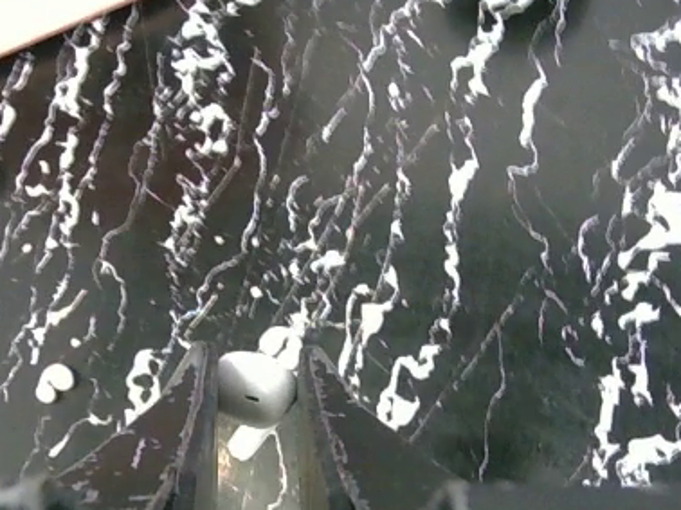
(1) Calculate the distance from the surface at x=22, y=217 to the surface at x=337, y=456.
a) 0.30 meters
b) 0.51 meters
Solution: b
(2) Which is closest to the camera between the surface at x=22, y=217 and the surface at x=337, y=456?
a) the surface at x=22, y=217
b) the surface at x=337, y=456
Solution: b
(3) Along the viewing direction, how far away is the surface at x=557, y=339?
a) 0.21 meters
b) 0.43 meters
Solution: b
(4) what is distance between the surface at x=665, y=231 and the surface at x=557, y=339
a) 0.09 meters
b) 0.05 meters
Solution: a
